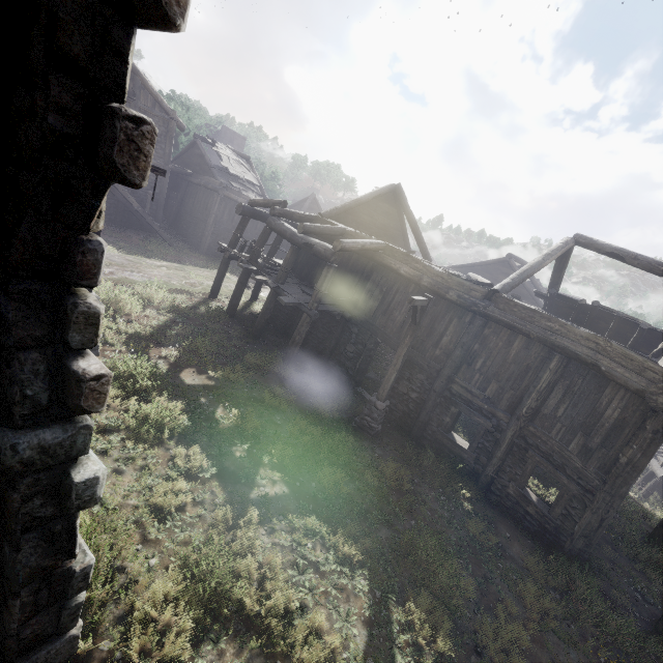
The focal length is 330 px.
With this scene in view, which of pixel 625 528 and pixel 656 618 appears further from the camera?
pixel 625 528

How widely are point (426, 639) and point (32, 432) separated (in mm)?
6534

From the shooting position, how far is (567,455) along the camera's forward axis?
873cm

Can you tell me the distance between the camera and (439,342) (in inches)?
444

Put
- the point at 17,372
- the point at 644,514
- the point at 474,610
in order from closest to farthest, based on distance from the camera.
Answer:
the point at 17,372, the point at 474,610, the point at 644,514

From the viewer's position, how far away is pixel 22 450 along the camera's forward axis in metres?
2.20

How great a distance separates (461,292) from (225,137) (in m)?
47.4

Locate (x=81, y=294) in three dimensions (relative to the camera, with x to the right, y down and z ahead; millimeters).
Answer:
(-1829, -269, 2424)

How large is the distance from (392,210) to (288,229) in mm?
8531

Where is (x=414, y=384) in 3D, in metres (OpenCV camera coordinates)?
(2.95, 1.89, 11.72)

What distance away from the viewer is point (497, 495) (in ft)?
31.9

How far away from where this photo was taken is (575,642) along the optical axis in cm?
648

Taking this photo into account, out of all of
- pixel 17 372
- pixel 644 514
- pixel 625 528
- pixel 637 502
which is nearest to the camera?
pixel 17 372

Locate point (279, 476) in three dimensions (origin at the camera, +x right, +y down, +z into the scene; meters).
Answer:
(-1.21, 3.33, 7.64)

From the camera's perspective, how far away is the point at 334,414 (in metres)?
10.9

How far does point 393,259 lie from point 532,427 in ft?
23.7

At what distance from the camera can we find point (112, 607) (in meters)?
4.29

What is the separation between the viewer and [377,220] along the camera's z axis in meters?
19.1

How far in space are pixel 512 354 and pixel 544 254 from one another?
4837 mm

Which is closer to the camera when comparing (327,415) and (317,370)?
(327,415)

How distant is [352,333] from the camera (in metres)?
13.7

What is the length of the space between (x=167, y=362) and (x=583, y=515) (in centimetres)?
1229

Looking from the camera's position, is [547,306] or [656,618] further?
[547,306]
